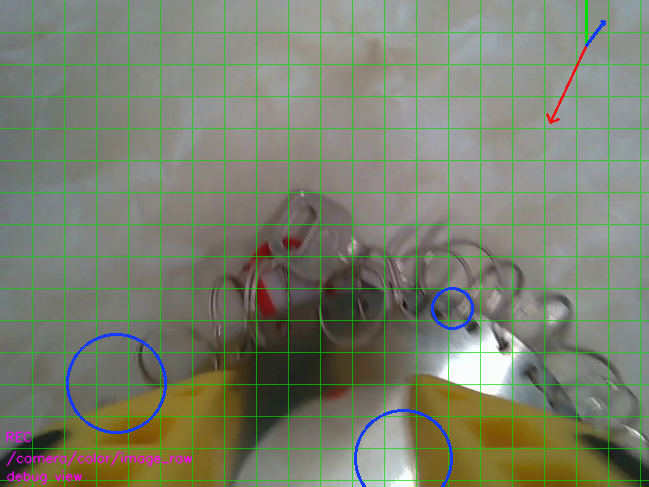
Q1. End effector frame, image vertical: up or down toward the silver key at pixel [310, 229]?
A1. up

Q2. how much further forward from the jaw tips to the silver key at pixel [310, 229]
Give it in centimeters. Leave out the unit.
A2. 4.0

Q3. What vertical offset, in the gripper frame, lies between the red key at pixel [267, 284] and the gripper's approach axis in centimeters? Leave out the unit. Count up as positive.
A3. 1.1

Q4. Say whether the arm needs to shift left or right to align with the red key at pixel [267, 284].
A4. left

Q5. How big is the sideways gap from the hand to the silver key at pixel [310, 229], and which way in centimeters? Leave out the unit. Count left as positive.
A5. 0.3

